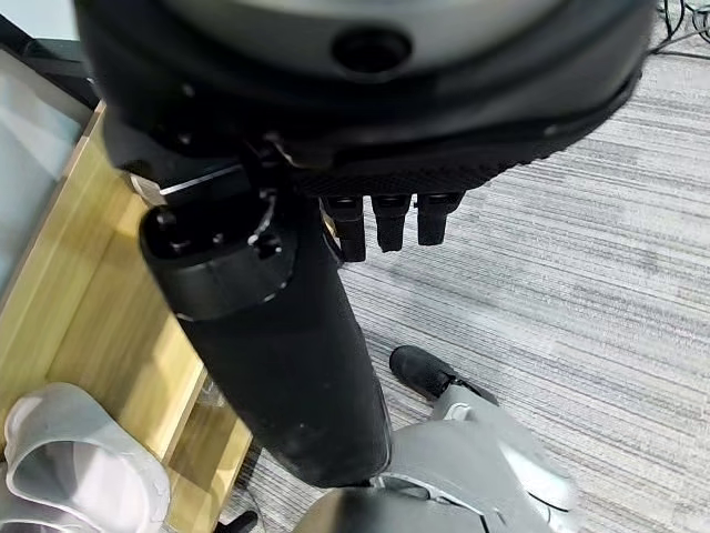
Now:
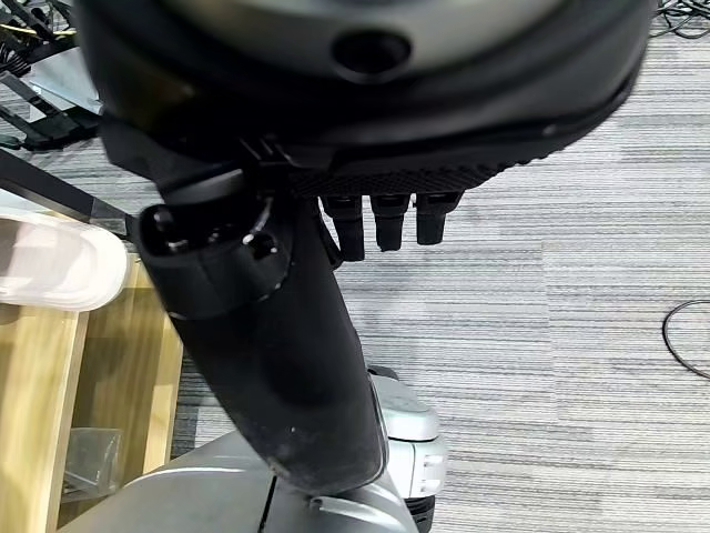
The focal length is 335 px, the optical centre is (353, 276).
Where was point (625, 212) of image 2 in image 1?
out of view
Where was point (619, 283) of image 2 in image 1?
out of view
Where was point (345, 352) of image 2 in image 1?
on the gripper
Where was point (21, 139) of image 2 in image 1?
hidden
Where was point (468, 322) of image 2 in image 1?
[603, 380]
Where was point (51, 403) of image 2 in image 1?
hidden
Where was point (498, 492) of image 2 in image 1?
out of view
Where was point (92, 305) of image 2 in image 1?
hidden
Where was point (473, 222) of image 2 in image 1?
[646, 272]
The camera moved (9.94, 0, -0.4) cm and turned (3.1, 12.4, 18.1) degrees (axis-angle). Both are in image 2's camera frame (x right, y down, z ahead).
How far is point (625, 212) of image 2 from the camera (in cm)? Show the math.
Match in image 1: out of view, so can't triangulate
Depth ≈ 60.1 cm
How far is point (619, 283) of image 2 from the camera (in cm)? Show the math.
Match in image 1: out of view, so can't triangulate
Depth ≈ 57.5 cm
